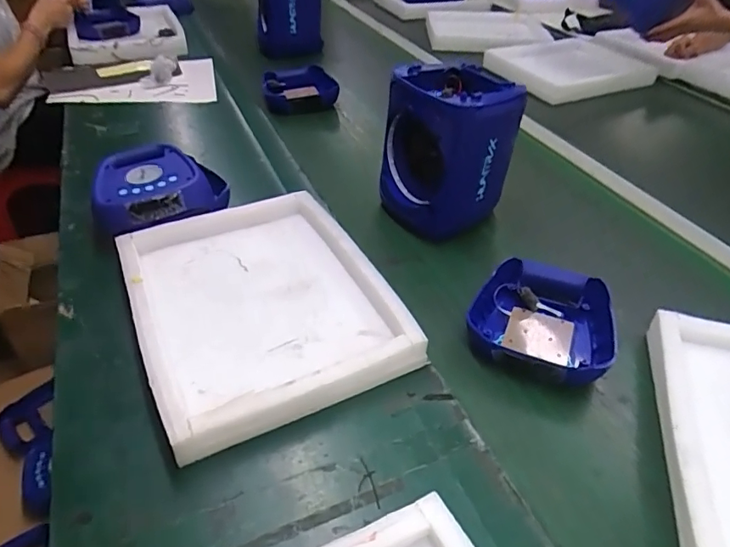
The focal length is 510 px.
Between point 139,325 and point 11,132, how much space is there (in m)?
1.14

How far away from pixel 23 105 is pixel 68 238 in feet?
3.14

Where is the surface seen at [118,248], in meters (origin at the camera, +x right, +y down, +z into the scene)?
(-0.329, -0.033, 0.675)

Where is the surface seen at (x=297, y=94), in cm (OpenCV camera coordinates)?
(-15.3, -40.5, 114.7)

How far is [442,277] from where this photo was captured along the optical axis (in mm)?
728

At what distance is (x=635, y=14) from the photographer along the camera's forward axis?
131.3 centimetres

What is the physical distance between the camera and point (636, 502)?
49.5 cm

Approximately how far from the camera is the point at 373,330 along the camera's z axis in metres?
0.60

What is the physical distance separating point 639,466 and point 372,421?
0.914ft

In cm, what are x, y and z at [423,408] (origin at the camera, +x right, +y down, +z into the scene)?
(6.3, 14.6, 54.8)

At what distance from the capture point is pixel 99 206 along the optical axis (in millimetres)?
717

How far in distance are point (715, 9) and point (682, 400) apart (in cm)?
119.5

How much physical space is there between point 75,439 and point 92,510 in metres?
0.08

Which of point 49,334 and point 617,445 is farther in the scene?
point 49,334

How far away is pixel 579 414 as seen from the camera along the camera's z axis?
563 millimetres

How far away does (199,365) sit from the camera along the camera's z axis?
549 mm

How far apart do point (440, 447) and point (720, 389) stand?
12.88 inches

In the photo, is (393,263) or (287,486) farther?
(393,263)

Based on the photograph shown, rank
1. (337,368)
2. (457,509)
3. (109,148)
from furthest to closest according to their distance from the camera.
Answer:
(109,148), (337,368), (457,509)

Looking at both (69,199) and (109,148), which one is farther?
(109,148)

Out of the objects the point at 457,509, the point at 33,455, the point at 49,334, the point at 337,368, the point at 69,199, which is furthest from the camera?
the point at 49,334

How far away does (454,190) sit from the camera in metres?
0.75

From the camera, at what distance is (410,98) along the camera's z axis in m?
0.70
